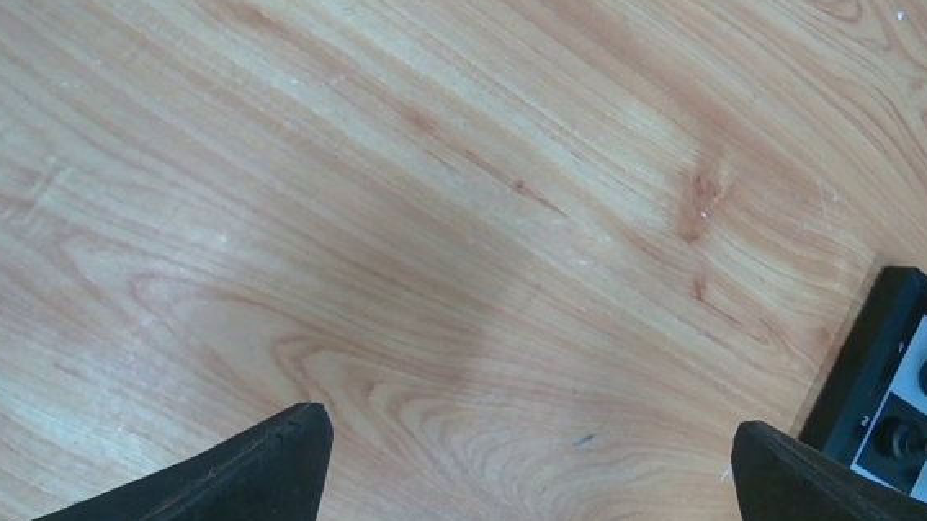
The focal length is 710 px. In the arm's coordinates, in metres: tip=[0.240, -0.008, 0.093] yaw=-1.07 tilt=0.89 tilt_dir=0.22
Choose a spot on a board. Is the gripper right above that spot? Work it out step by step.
Board: at (914, 325)
Going straight down, the gripper lands at: (445, 389)
Error right in the picture ≈ 0.178 m
Error up in the picture ≈ 0.023 m
Picture right, in the arm's axes = (cos(yaw), sin(yaw)) = (cos(-1.07), sin(-1.07)) = (0.480, -0.877)
Picture up, in the arm's axes = (-sin(yaw), cos(yaw)) = (0.877, 0.480)
Move = error right × picture right + error up × picture up = 0.178 × (0.480, -0.877) + 0.023 × (0.877, 0.480) = (0.106, -0.145) m
New position = tip + move = (0.240, -0.008) + (0.106, -0.145) = (0.346, -0.153) m
Length of the move = √(0.106² + (-0.145)²) = 0.180 m
Lined up (within 0.02 m)? 0.180 ≥ 0.02, so no
